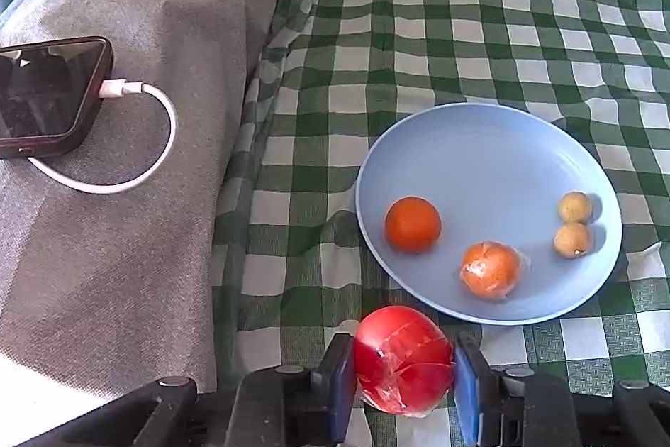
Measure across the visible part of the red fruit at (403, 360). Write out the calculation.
Physical span ≈ 3.0 cm
Edges: (403, 306), (403, 415)
Apparent span = 415 - 306 = 109 px
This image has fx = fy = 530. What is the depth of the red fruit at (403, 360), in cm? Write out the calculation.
Depth = focal length · physical span / apparent span = 530 · 3.0 / 109 = 14.6 cm
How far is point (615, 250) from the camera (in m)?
0.348
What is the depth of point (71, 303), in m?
0.195
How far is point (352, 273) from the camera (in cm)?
34.5
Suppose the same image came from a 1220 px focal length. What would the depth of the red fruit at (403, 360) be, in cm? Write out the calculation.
Depth = focal length · physical span / apparent span = 1220 · 3.0 / 109 = 33.6 cm
